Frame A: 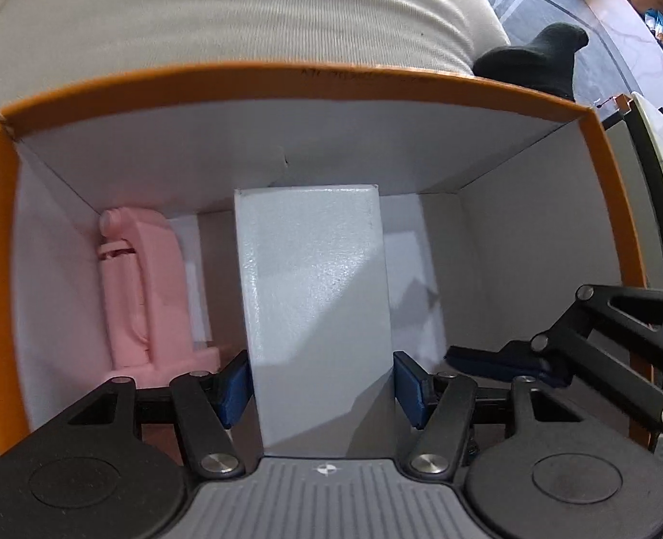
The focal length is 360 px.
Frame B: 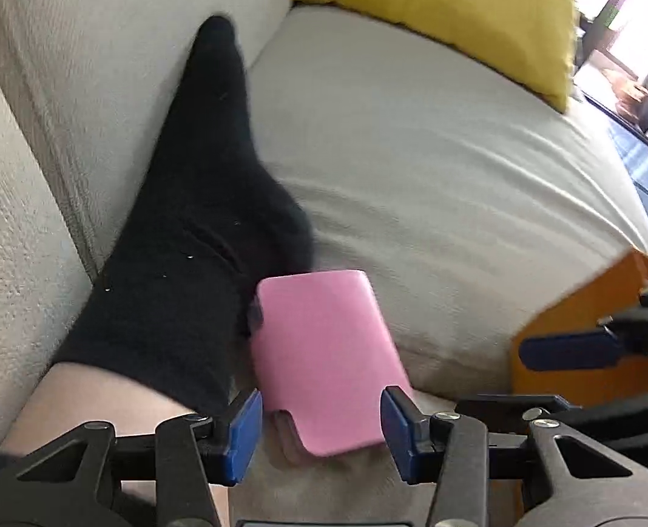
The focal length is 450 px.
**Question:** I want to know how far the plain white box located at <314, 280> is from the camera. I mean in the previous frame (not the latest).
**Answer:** Approx. 4.7 inches.

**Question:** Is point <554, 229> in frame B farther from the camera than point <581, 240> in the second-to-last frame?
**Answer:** Yes.

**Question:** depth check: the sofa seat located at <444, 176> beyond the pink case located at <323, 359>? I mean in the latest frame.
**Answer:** Yes.

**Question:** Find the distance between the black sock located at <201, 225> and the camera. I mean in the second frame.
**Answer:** Approx. 8.2 inches.

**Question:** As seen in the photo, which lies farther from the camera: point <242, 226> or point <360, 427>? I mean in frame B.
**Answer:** Point <242, 226>.

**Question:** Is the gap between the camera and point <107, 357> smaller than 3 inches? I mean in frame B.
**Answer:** No.

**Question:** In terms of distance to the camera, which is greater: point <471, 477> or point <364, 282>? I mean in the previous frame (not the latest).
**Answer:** Point <364, 282>.

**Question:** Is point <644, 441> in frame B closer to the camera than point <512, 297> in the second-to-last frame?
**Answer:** Yes.

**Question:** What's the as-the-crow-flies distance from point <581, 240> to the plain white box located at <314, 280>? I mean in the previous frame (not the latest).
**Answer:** Approx. 5.4 inches.

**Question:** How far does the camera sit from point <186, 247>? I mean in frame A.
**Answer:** Approx. 6.6 inches.

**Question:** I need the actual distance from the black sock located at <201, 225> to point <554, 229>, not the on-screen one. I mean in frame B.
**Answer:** Approx. 12.0 inches.

